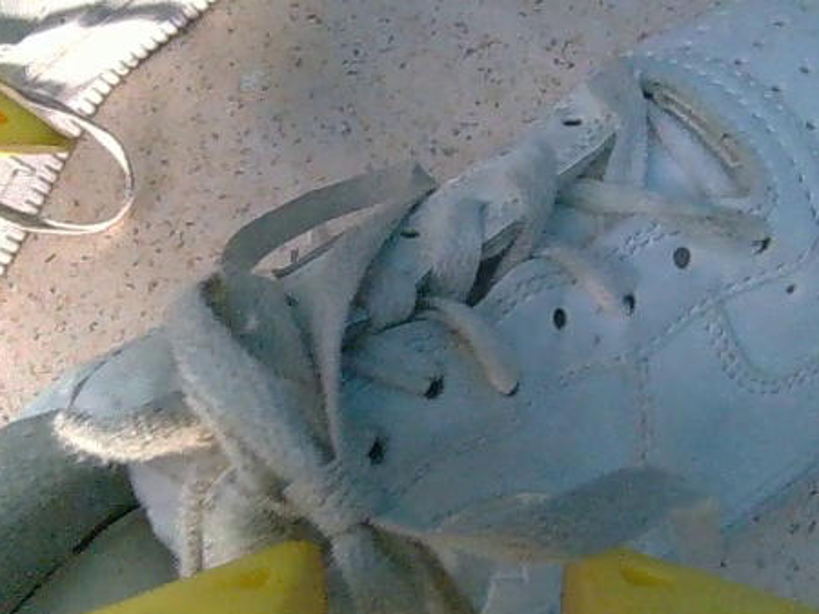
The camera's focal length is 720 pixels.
Prompt: Plotting raw top-origin pixel (x, y) centers on a standard y-up chart, which point sits nearer the chart's bottom, the knot or the shoe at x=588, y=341?
A) the shoe
B) the knot
Response: A)

Prompt: Suppose the image were accidentally flipped left-to-right. On which side of centre would the shoe then be, right or left?
A) right
B) left
Response: B)

Prompt: If this picture were rotated 180 degrees, would the knot end up to the left or right of the shoe?
A) left
B) right
Response: B)

Prompt: Sweeping upward from the bottom border of the picture, would the shoe be reached after the knot?
A) no
B) yes
Response: B)

